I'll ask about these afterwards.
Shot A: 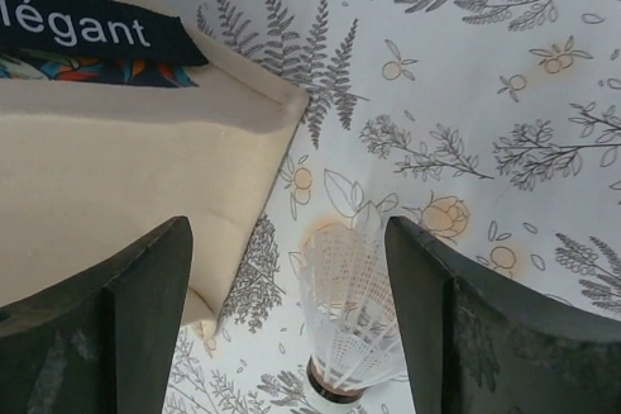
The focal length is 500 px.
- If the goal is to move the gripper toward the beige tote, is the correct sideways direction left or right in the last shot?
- left
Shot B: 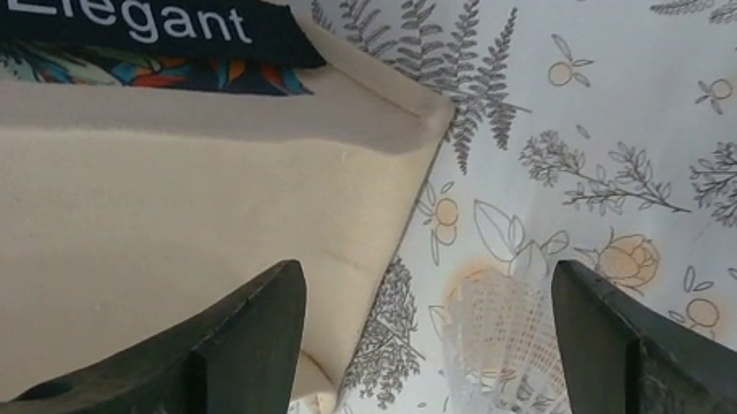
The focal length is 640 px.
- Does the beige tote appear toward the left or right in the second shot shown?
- left
